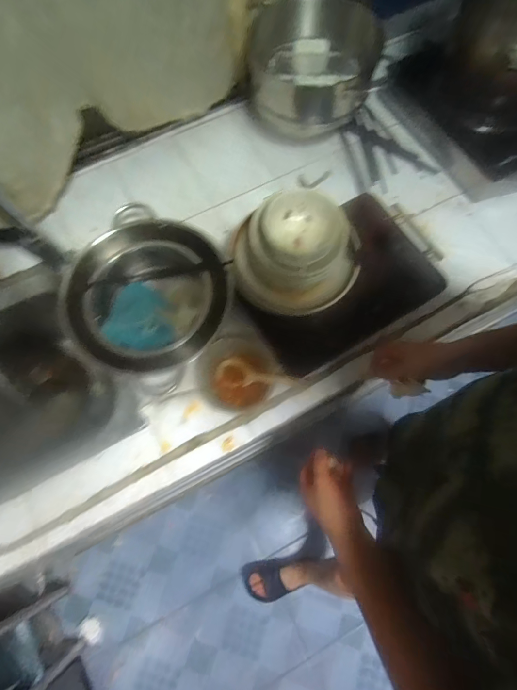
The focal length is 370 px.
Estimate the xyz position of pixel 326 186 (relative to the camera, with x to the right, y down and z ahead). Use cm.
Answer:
(14.5, -34.0, 79.0)

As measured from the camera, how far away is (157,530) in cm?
123.5

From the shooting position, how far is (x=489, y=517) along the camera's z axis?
279 millimetres

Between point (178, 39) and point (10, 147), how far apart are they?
0.353 meters

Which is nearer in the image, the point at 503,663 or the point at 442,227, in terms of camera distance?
the point at 503,663

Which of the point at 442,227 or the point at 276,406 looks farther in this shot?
the point at 442,227

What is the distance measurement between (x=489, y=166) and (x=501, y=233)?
133mm

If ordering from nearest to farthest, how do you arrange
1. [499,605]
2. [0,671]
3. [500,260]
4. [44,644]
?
[499,605] → [500,260] → [0,671] → [44,644]

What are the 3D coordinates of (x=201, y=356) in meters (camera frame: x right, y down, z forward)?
(-0.098, 0.020, 0.627)

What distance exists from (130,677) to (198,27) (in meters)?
1.627

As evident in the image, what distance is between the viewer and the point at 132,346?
62.6cm

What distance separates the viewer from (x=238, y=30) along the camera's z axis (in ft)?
2.297

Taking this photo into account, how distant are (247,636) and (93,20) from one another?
1517mm

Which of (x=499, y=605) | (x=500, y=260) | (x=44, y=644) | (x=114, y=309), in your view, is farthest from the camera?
(x=44, y=644)

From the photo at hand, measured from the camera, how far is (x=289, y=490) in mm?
1246

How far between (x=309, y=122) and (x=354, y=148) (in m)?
0.147

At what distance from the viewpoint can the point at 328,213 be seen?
23.46 inches

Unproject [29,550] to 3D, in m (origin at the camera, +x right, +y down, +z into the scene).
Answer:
(-0.357, 0.320, 0.576)

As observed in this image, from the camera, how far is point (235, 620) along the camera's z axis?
1.136 metres

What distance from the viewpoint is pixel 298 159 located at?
2.673 ft

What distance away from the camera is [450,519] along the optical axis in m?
0.316

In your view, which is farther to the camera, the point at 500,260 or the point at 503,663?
the point at 500,260

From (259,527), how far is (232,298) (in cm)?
92.6
